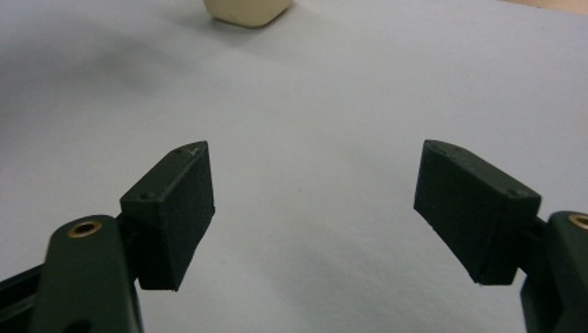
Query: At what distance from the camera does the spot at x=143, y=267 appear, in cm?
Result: 7.6 centimetres
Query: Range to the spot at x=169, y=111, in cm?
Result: 24.1 centimetres
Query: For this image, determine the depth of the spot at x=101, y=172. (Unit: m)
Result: 0.207 metres
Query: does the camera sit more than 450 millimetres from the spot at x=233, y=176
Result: no
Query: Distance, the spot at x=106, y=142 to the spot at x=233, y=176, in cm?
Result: 11.0 centimetres
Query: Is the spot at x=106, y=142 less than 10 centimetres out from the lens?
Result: no
